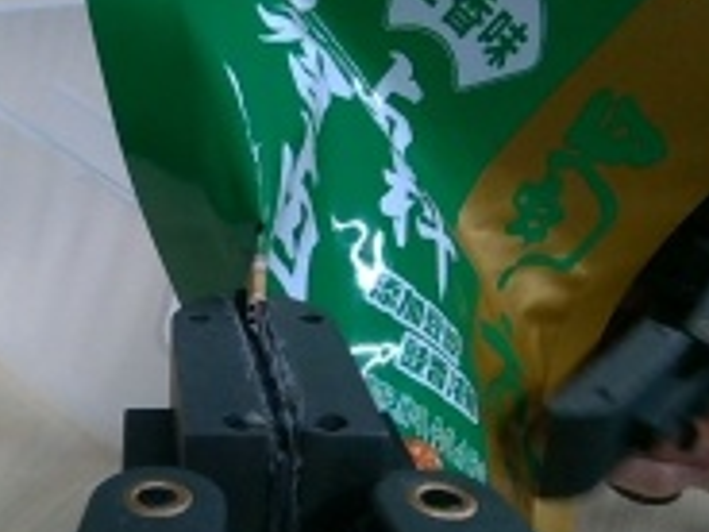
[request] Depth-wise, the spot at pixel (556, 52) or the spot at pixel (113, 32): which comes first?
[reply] Of the spot at pixel (113, 32) and the spot at pixel (556, 52), the one nearer the lens is the spot at pixel (113, 32).
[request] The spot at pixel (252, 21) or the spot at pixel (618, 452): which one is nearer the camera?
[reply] Between the spot at pixel (618, 452) and the spot at pixel (252, 21), the nearer to the camera turns out to be the spot at pixel (252, 21).
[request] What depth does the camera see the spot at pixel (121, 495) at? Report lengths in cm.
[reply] The spot at pixel (121, 495) appears at a camera distance of 6.6 centimetres.
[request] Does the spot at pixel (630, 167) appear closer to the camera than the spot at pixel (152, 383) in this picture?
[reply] Yes
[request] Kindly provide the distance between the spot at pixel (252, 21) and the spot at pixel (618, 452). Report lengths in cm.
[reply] distance from the spot at pixel (252, 21) to the spot at pixel (618, 452) is roughly 11.3 centimetres
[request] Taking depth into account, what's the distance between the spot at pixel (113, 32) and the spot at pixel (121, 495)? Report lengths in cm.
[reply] The direct distance between the spot at pixel (113, 32) and the spot at pixel (121, 495) works out to 7.2 centimetres.
